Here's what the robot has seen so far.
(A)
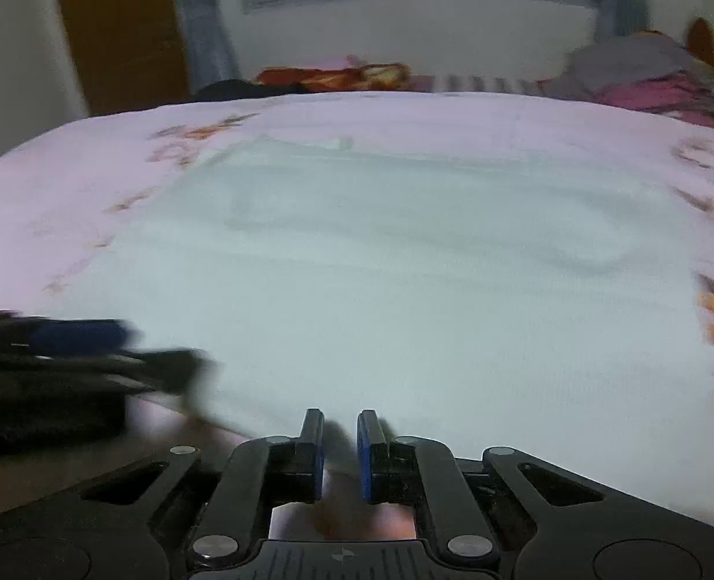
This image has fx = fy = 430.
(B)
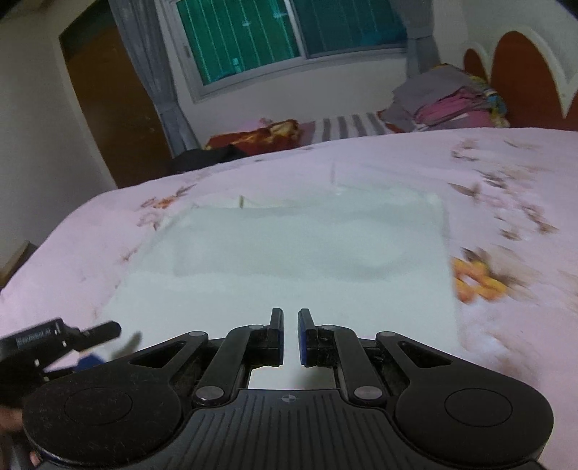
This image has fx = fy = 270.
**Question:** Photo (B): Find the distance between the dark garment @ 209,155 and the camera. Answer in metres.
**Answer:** 1.182

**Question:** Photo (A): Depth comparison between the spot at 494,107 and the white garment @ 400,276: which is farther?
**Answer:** spot at 494,107

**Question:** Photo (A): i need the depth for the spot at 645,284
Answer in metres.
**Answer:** 0.201

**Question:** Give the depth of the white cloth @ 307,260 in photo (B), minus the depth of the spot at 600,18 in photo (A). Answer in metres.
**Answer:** -1.080

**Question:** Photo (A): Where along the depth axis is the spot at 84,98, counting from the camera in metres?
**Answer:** 2.069

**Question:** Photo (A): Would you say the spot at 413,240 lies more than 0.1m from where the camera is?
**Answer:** yes

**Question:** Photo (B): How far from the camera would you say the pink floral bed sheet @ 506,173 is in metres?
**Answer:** 0.296

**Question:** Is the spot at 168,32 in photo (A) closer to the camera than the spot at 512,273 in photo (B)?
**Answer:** no

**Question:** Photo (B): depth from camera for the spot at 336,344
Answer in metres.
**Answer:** 0.085

